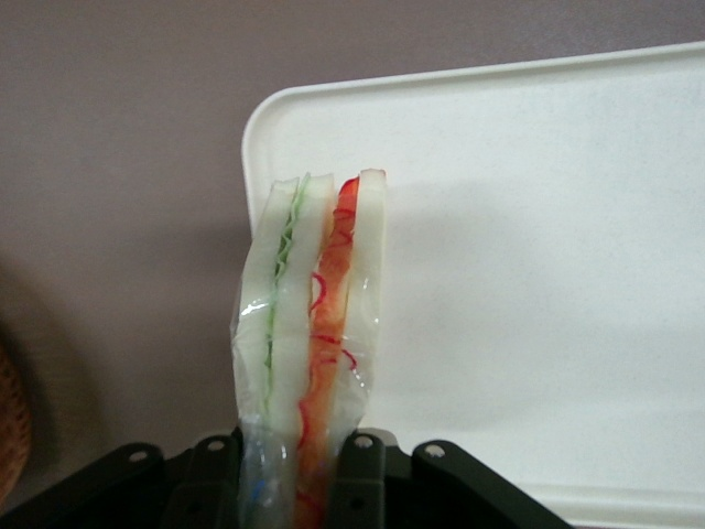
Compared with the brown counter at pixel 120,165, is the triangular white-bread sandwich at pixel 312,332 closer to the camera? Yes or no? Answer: Yes
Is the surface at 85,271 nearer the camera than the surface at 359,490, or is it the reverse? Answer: The surface at 359,490
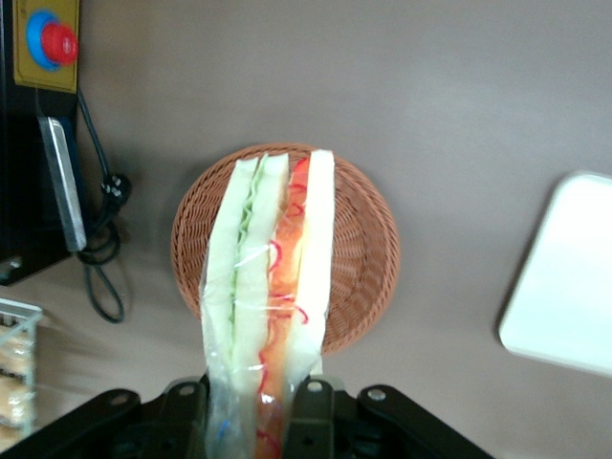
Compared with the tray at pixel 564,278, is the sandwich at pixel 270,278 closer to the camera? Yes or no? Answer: Yes
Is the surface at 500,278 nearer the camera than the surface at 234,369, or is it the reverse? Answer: The surface at 234,369
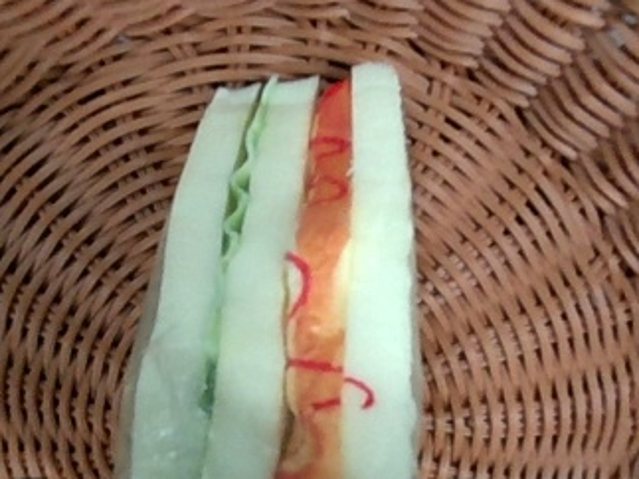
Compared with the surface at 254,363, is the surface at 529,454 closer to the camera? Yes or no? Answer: No
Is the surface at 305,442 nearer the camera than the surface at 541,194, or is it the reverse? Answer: The surface at 305,442
